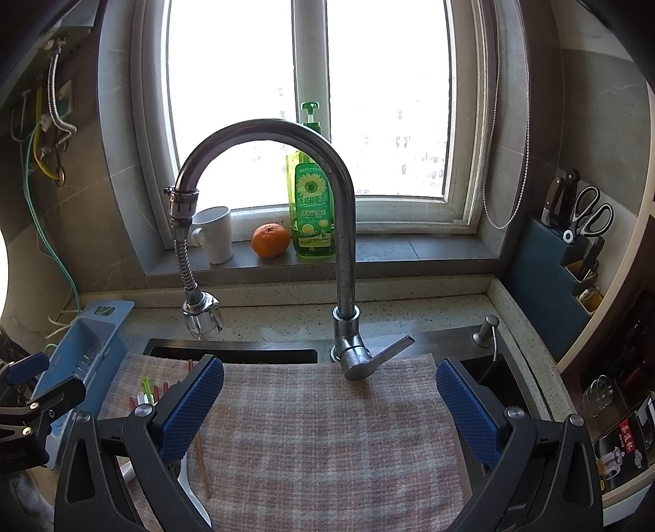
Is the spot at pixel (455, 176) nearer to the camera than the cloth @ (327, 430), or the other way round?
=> The cloth @ (327, 430)
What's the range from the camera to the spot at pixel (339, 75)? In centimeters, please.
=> 38.7 centimeters
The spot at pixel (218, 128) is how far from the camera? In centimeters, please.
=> 42.3 centimeters
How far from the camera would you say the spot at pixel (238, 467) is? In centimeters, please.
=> 22.6 centimeters
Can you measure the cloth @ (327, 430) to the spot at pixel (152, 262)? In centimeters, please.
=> 52.3 centimeters
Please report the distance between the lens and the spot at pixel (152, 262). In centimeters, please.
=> 48.9 centimeters
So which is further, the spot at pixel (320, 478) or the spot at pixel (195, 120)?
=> The spot at pixel (195, 120)
